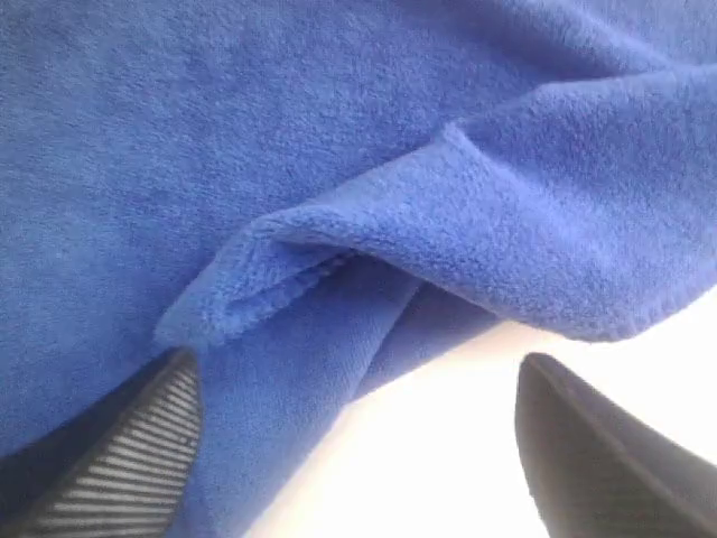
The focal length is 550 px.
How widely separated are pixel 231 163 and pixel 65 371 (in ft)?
0.267

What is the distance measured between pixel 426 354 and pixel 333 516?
0.197ft

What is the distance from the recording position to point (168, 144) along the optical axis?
6.66 inches

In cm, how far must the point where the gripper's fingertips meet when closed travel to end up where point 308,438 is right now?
3.6

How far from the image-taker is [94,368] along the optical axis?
0.557 ft

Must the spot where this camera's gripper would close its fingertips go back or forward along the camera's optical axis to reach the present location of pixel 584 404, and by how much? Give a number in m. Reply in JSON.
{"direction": "back", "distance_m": 0.026}

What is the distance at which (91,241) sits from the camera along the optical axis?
0.170 m

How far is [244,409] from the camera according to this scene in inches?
5.74

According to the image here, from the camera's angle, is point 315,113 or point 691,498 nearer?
point 691,498

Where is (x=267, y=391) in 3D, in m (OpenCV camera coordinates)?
(-0.024, 0.039, 0.148)

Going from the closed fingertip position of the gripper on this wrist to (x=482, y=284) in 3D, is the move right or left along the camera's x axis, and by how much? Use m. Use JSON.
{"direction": "right", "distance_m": 0.030}

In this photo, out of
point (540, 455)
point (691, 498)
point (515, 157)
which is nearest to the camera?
point (691, 498)

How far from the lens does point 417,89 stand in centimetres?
16.7

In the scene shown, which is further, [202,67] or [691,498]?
[202,67]

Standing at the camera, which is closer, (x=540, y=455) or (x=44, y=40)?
(x=540, y=455)

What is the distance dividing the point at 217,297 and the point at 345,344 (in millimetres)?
37

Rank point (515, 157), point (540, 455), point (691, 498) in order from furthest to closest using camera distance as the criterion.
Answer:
point (515, 157), point (540, 455), point (691, 498)

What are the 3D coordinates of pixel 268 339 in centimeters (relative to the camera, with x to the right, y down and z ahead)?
(-2.4, 2.6, 15.2)

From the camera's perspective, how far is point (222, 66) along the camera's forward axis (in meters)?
0.169

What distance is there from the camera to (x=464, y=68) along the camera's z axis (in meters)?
0.167

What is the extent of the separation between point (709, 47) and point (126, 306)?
0.628 feet

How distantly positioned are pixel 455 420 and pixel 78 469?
12.3 centimetres

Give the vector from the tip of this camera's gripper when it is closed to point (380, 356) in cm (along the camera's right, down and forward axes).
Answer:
(0.7, 0.1, 4.1)

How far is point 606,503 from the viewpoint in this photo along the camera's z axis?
8.1 centimetres

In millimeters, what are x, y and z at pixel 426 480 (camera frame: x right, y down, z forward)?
(22, 73, 173)

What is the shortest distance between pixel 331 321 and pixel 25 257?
98 mm

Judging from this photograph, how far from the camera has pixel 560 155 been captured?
14.7 cm
